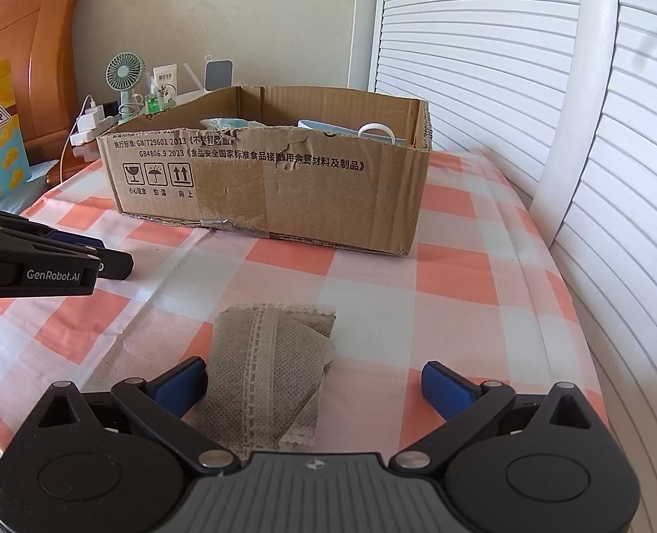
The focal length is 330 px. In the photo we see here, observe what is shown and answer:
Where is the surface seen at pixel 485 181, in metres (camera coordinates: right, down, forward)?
(0.185, -0.102, 0.356)

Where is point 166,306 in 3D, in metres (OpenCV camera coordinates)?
(-0.096, 0.023, 0.180)

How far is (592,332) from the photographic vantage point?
24.9 cm

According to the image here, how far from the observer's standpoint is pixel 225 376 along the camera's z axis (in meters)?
0.126

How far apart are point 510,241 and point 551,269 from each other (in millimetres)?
44

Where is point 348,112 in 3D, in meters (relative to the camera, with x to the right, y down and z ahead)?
(0.027, -0.198, 0.396)

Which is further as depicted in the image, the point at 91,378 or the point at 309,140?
the point at 309,140

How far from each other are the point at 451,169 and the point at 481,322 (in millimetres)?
245

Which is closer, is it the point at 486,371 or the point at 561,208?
the point at 486,371

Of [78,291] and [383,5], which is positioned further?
[383,5]

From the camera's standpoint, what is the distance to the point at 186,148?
0.203 m

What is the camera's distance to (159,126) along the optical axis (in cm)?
28.2

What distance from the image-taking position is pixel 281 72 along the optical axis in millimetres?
871

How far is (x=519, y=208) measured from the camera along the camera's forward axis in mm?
312

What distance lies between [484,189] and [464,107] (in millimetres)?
251

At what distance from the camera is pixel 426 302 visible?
194mm

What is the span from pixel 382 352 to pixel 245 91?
39.6cm

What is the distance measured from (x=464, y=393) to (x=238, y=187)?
183 millimetres

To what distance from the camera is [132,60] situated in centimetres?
59.8

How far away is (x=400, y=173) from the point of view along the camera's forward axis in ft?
0.603

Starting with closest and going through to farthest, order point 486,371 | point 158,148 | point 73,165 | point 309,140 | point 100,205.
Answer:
point 486,371 < point 309,140 < point 158,148 < point 100,205 < point 73,165

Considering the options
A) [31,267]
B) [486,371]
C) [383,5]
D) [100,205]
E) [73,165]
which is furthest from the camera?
[383,5]

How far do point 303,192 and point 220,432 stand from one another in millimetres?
148
